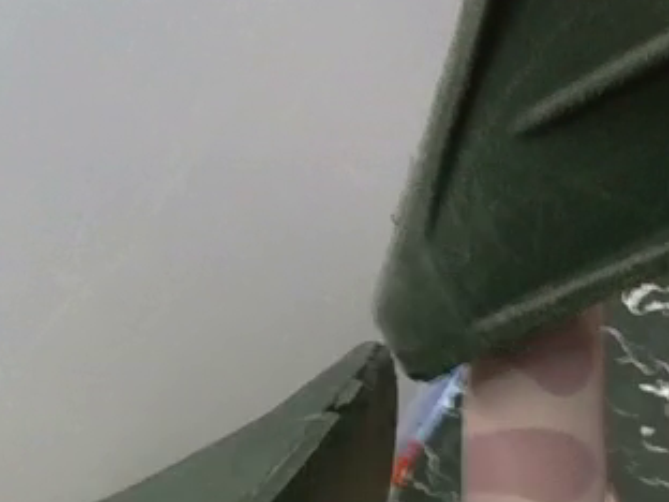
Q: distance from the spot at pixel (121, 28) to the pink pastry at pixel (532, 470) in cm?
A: 56.8
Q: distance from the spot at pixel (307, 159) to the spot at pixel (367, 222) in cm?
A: 7.1
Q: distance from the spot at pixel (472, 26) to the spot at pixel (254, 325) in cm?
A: 61.7
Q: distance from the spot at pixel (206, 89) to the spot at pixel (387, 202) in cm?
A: 16.4
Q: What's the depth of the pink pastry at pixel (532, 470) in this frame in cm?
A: 12.5
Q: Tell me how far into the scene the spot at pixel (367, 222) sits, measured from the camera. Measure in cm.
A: 74.3
